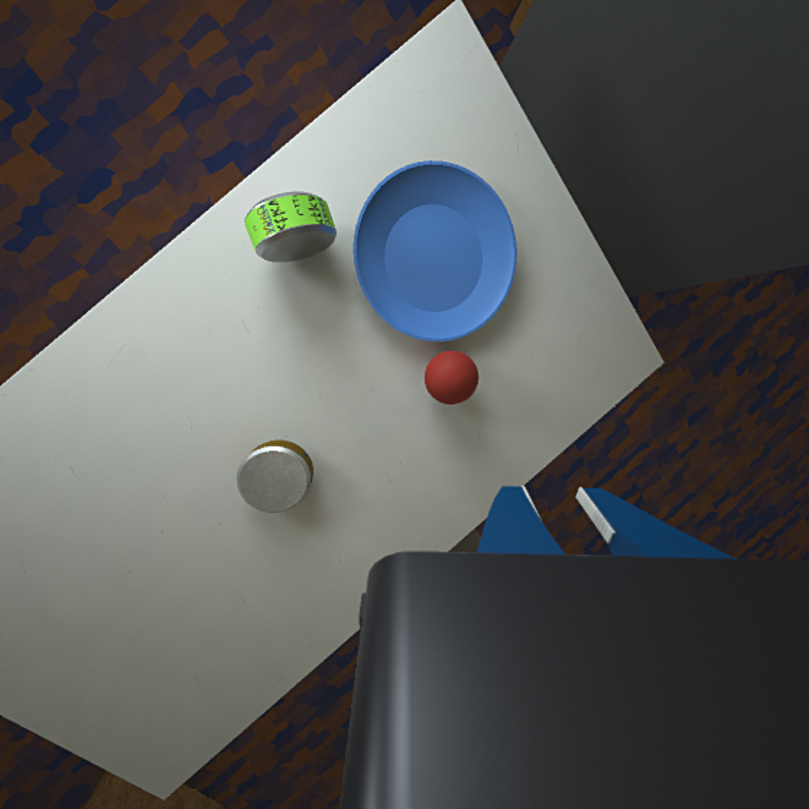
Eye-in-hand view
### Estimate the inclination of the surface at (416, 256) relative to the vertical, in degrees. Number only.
90

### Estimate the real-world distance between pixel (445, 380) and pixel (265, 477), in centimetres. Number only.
24.1

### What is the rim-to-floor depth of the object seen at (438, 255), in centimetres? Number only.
1.7

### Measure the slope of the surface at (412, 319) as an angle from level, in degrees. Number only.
25

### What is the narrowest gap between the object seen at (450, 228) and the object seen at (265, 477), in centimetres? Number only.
19.0

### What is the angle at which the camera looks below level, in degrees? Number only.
76

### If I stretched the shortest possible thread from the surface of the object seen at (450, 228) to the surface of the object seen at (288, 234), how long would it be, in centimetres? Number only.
2.1

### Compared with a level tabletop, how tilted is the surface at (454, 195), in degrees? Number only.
23

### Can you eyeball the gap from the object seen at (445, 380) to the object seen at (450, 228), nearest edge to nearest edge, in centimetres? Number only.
1.4

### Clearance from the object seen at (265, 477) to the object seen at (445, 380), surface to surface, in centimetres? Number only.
17.3

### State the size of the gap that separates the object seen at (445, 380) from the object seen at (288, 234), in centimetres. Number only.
17.0

